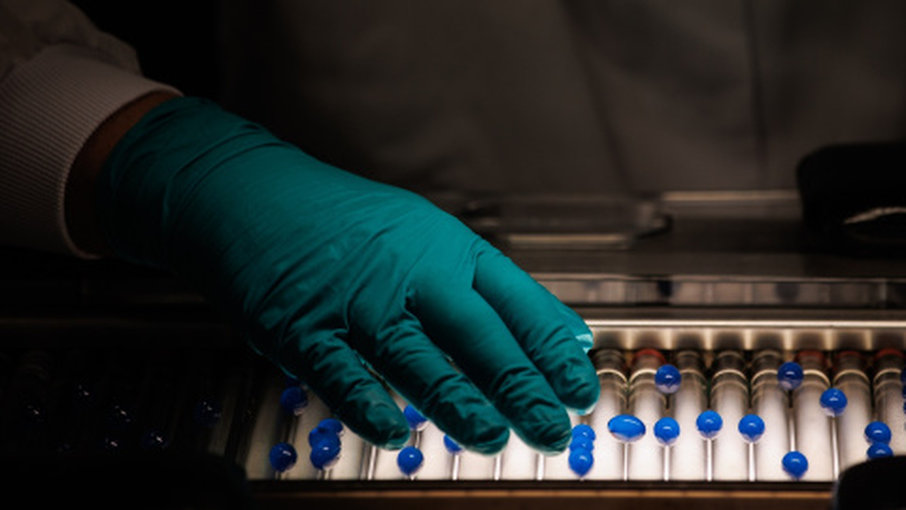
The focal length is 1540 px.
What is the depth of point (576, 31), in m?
0.712
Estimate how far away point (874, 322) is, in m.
0.612
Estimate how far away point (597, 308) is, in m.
0.632
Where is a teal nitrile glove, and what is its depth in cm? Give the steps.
Position in the image: (348, 280)
Opposite edges: (114, 152), (586, 408)
Size in the image = √((586 − 114)² + (408 − 152)²) = 537 px
True size ≈ 20.4 cm
Depth = focal length × true size ÷ size in the image = 1540 × 20.4 ÷ 537 = 58.5 cm
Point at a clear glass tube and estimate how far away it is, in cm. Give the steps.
Position in the image: (731, 416)
Opposite edges: (729, 352), (731, 478)
Size in the image = √((731 − 729)² + (478 − 352)²) = 126 px
True size ≈ 5.1 cm
Depth = focal length × true size ÷ size in the image = 1540 × 5.1 ÷ 126 = 62.3 cm
